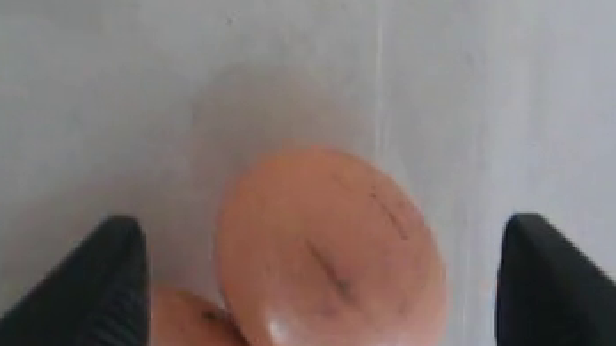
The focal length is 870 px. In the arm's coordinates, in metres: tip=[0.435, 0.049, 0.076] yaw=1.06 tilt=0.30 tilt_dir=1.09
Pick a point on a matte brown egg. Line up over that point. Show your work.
Matte brown egg: pixel (331, 272)
Where the gripper would land: (222, 70)
Gap right in the image ≈ 0.012 m
Gap up in the image ≈ -0.025 m
Image right, in the arm's axes = (cos(yaw), sin(yaw)) = (cos(1.06), sin(1.06)) = (0.489, 0.872)
Image up, in the arm's axes = (-sin(yaw), cos(yaw)) = (-0.872, 0.489)
Move = gap right · image right + gap up · image up = 0.012 · (0.489, 0.872) + (-0.025) · (-0.872, 0.489) = (0.028, -0.002) m
Target = tip + move = (0.435, 0.049) + (0.028, -0.002) = (0.463, 0.047) m
Distance to move = √(0.028² + (-0.002)²) = 0.028 m
Lined up to begin with (within 0.02 m)? 0.028 ≥ 0.02, so no
